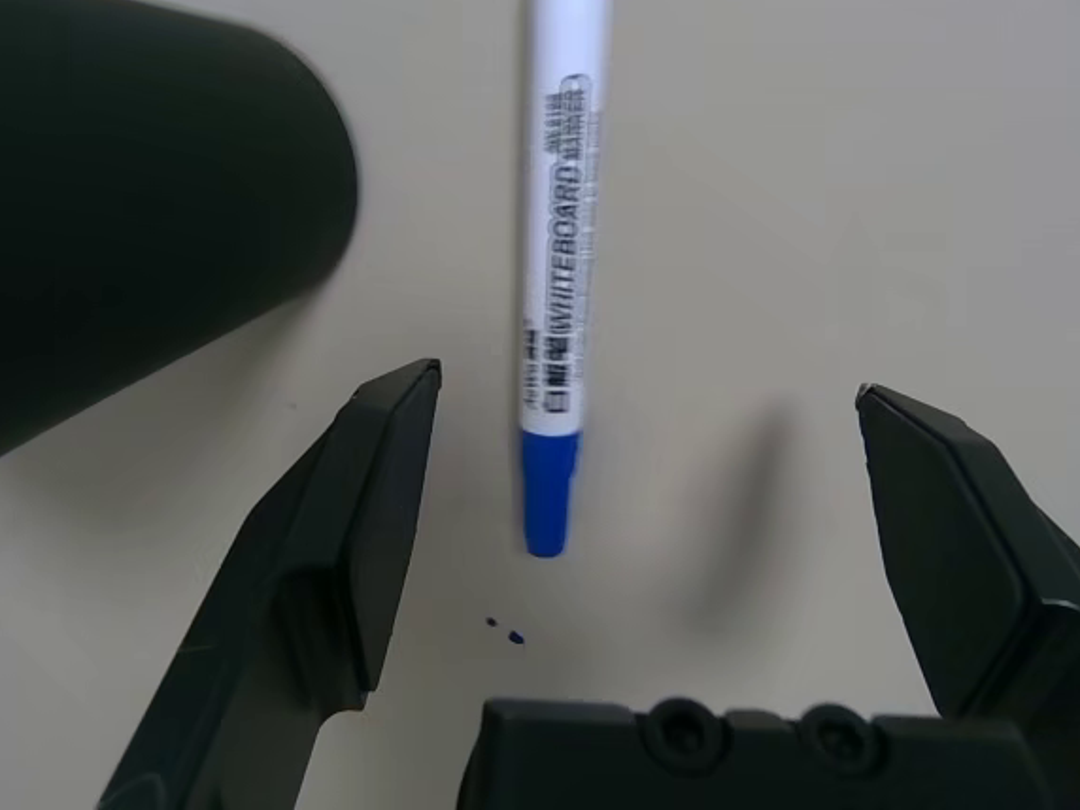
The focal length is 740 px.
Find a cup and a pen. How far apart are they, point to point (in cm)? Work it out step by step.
Cup: pixel (133, 187), depth ≈ 9.5 cm
Pen: pixel (557, 291), depth ≈ 15.1 cm
Difference in the image plane ≈ 5.4 cm
Depth difference = 15.1 - 9.5 = 5.6 cm
Distance = sqrt(difference in the image plane^2 + depth difference^2) = sqrt(5.4^2 + 5.6^2) = 7.8 cm
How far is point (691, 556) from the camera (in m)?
0.175
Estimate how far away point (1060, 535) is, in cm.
8.6
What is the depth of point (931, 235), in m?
0.142
